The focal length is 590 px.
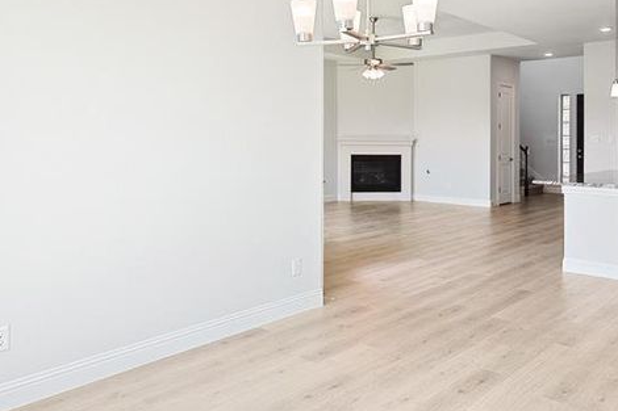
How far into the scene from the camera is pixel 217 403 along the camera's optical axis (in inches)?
117

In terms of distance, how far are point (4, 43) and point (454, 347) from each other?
9.61 feet

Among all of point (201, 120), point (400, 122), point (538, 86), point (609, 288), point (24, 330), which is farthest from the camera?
point (538, 86)

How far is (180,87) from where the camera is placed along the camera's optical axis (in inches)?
137

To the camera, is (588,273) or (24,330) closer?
(24,330)

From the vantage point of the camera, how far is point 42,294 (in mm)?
3017

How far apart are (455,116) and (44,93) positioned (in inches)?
348

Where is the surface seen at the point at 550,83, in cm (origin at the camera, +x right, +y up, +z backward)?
(576, 292, -1369)

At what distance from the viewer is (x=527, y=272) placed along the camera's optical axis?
18.2 feet

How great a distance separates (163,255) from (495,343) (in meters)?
2.07

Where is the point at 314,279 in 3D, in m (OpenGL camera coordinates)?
(0.05, -0.54, -4.51)

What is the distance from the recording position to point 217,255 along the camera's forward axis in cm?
379

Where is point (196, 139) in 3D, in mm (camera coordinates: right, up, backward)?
(-671, 404, -3600)

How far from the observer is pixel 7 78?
278 centimetres

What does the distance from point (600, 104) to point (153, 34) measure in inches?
304

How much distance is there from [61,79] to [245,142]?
4.10 feet

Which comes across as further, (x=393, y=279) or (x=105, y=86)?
(x=393, y=279)

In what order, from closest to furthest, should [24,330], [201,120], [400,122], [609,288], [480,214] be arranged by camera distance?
[24,330] < [201,120] < [609,288] < [480,214] < [400,122]

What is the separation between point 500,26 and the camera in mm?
7980

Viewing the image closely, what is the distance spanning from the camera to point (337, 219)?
908 cm

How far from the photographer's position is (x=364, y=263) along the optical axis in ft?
19.8

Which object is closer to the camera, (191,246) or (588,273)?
(191,246)

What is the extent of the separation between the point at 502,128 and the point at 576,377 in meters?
8.22
